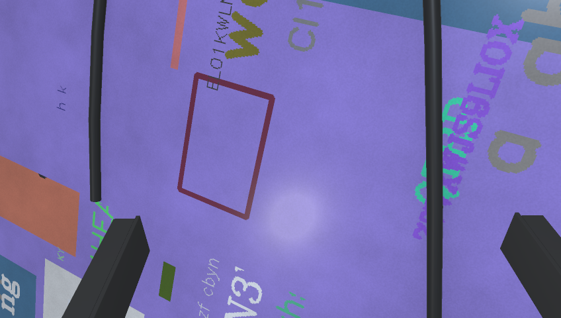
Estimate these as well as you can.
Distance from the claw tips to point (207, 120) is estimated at 12.1 centimetres.
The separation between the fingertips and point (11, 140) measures 26.2 centimetres.
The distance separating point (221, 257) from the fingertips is 13.1 centimetres.
